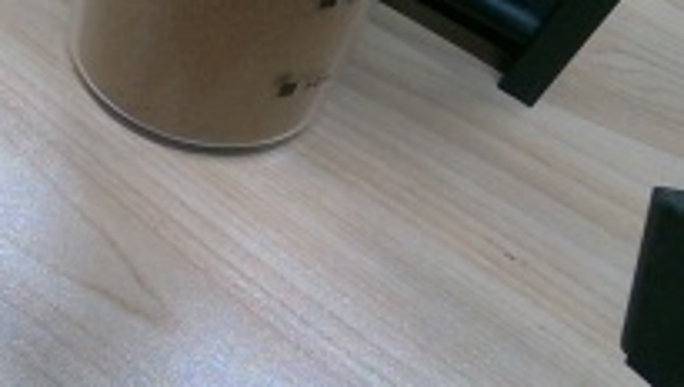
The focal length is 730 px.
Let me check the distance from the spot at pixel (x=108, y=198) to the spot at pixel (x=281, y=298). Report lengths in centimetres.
Straight line: 2.6 centimetres.
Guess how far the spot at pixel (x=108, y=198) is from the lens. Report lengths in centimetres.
9.3 centimetres, roughly.
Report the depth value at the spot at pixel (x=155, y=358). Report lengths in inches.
3.3 inches, roughly.
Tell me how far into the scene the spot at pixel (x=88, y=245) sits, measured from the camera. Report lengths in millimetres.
Looks like 88 millimetres.
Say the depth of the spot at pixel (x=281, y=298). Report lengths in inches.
About 3.7 inches from the camera.
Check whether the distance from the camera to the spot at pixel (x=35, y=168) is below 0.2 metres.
yes
